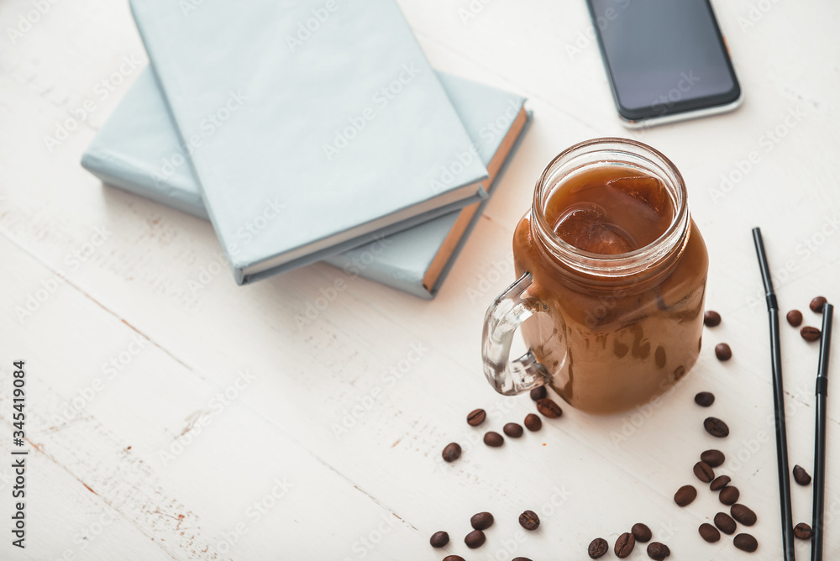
how wide would u say the glass jar handle is
(A) 4.8 in (B) 2.2 in (C) 0.5 in (D) 1.0 in
D

width of the glass jar lip?
(A) 1.2 in (B) 0.3 in (C) 0.6 in (D) 2.6 in
D

check: width of the iced coffee < 5.5 in?
(A) Yes (B) No
A

Longest visible extent of the iced coffee?
(A) 5.1 in (B) 7.1 in
A

